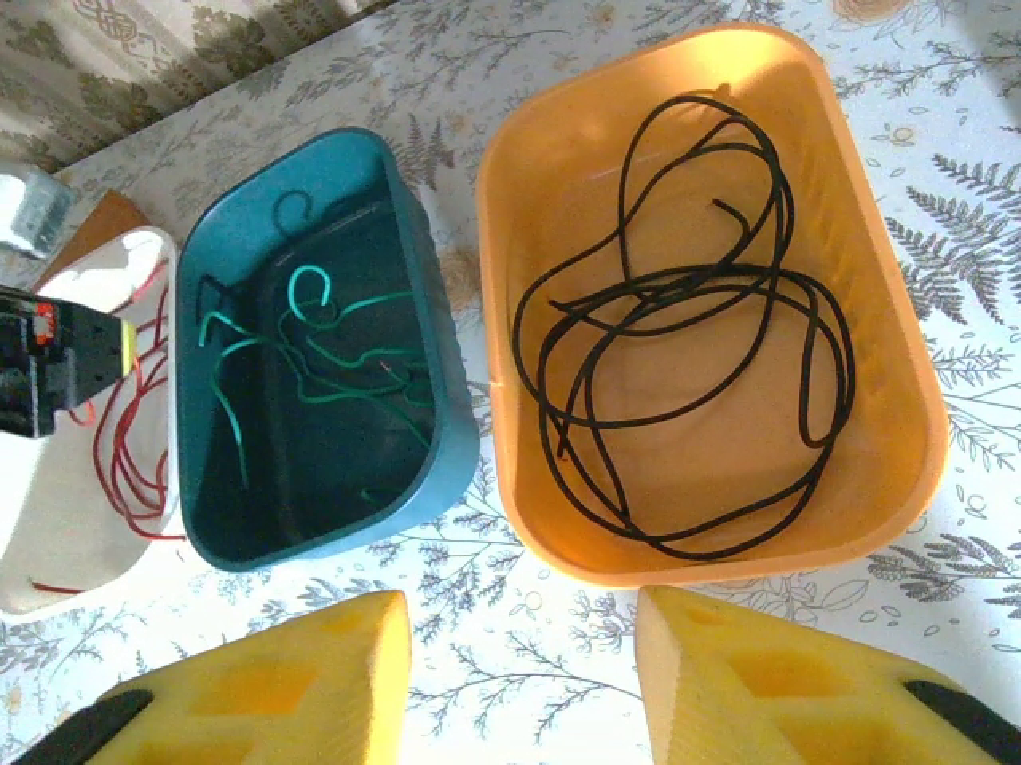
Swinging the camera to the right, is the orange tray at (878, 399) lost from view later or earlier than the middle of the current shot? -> Later.
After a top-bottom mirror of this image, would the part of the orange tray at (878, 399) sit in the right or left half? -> Right.
